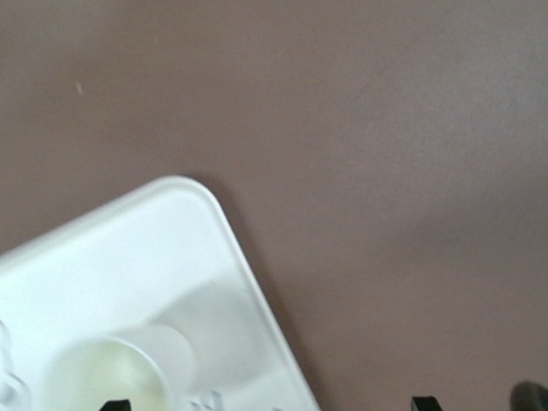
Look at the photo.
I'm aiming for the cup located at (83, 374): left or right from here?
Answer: left
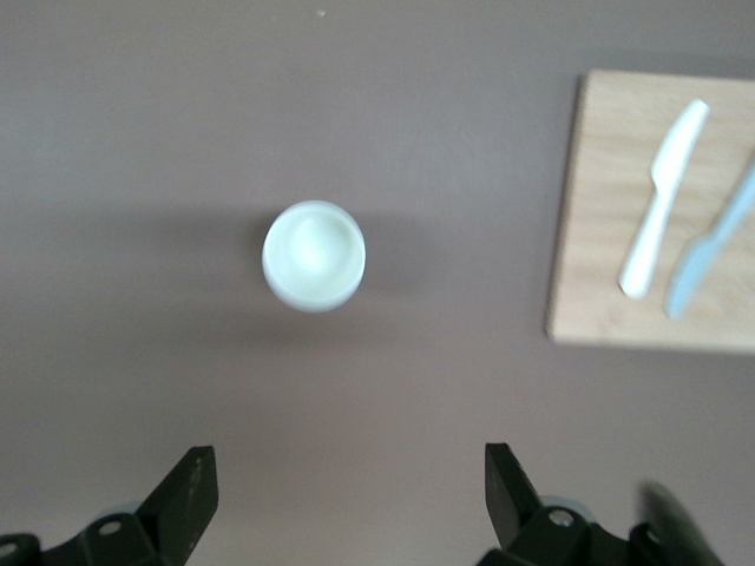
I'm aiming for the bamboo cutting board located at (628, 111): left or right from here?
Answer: right
